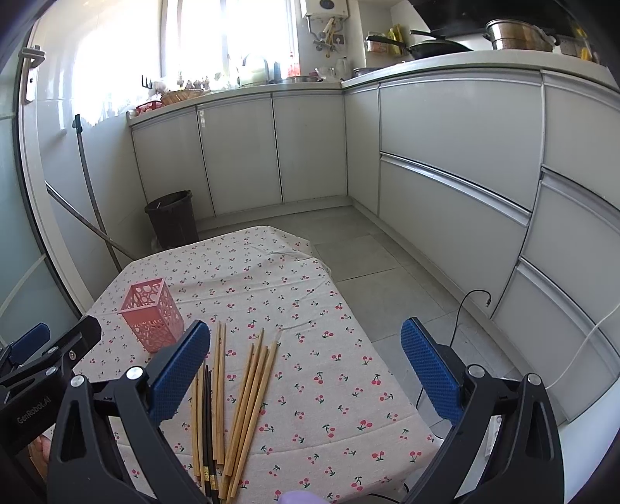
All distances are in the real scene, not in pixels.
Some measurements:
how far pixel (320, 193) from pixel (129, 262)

110.1 cm

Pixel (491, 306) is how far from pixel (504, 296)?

6.0 cm

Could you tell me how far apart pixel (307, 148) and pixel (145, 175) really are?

92.2 cm

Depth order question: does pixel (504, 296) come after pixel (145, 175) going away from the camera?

no

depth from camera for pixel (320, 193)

138.6 cm

